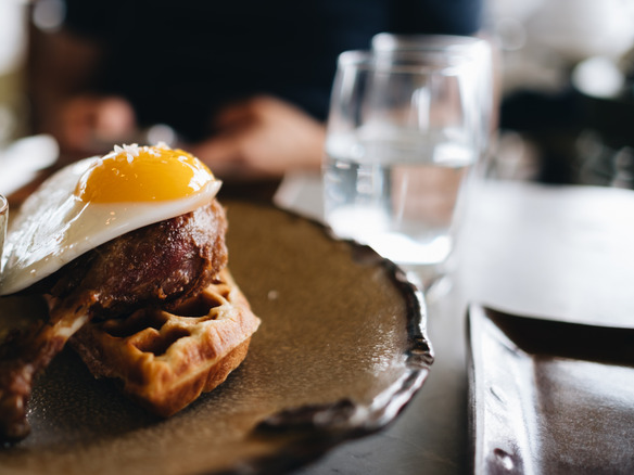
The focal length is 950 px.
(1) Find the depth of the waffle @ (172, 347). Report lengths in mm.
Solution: 345 millimetres.
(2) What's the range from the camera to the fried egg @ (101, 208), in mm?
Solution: 355 millimetres.
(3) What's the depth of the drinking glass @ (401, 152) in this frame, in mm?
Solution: 498 millimetres.
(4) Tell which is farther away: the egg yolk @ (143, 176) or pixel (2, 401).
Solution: The egg yolk @ (143, 176).
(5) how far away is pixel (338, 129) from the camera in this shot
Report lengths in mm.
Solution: 521 millimetres.
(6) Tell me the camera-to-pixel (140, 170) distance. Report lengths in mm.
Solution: 364 millimetres.
